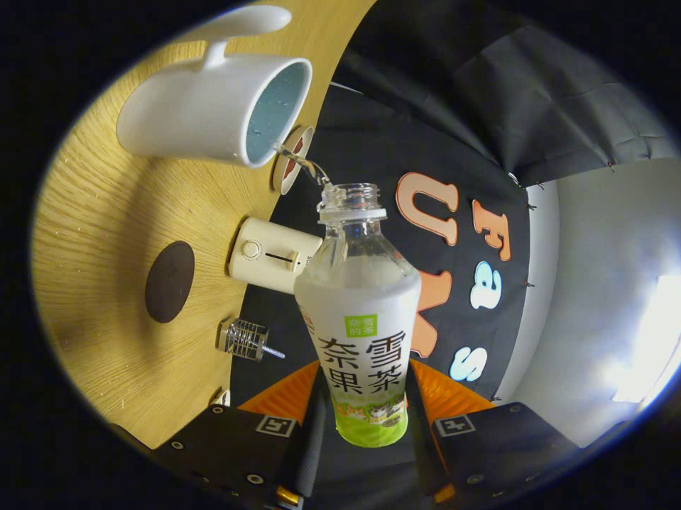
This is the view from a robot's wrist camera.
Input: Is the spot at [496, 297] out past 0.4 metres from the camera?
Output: Yes
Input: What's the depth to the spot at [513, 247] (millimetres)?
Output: About 1040 millimetres
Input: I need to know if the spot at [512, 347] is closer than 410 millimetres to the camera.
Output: No
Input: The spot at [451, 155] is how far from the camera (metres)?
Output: About 0.94 metres
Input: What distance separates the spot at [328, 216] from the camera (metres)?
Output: About 0.09 metres
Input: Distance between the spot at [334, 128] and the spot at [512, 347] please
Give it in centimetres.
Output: About 155 centimetres
